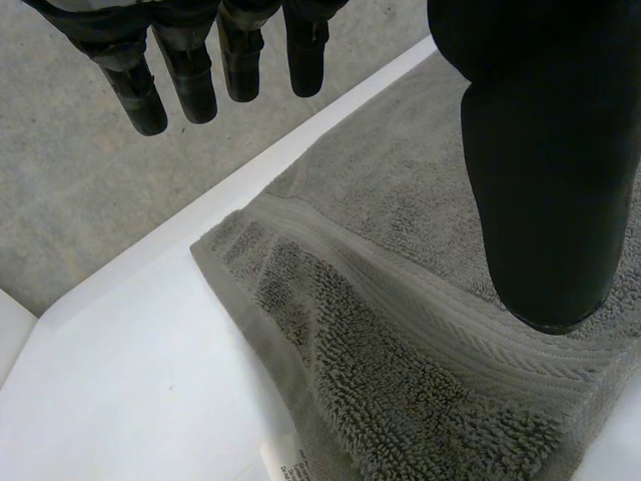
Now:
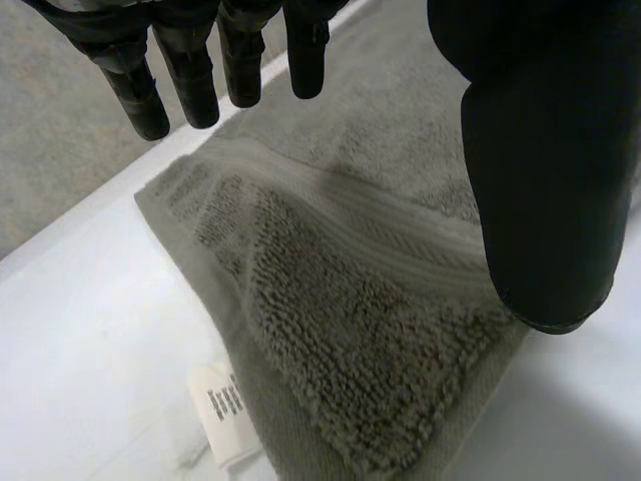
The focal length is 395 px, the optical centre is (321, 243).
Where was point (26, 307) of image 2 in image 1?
[91, 350]
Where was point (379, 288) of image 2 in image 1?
[438, 378]
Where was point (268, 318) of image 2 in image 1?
[337, 401]
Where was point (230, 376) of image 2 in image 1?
[300, 452]
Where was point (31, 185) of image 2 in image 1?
[93, 228]
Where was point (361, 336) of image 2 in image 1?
[425, 427]
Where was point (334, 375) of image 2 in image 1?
[403, 467]
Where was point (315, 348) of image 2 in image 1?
[384, 437]
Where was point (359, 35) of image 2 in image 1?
[403, 100]
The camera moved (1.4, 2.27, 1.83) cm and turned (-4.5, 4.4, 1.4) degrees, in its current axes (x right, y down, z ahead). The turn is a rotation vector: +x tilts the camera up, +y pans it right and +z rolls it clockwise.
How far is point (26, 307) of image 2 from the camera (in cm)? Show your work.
Same point in image 1: (91, 350)
Lens distortion: small
With the camera's turn undone = (91, 350) rotated by (4.5, -4.4, -1.4) degrees = (56, 328)
Shift in x = 56 - 26 = 30 px
Pixels from centre = 56 - 321 = -265 px
Depth = (focal length * move right - pixels from centre * move ahead) / shift = (395 * 1.4 - (-265) * 1.83) / 30 = (553 - (-484.95)) / 30 = 1037.95 / 30 = 34.6 cm
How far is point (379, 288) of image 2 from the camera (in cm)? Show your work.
Same point in image 1: (438, 378)
Lens distortion: small
With the camera's turn undone = (438, 378) rotated by (4.5, -4.4, -1.4) degrees = (406, 340)
Shift in y = 340 - 288 = 52 px
Pixels from centre = 340 - 243 = 97 px
Depth = (focal length * move down - pixels from centre * move ahead) / shift = (395 * 2.27 - 97 * 1.83) / 52 = (896.65 - 177.51) / 52 = 719.14 / 52 = 13.8 cm
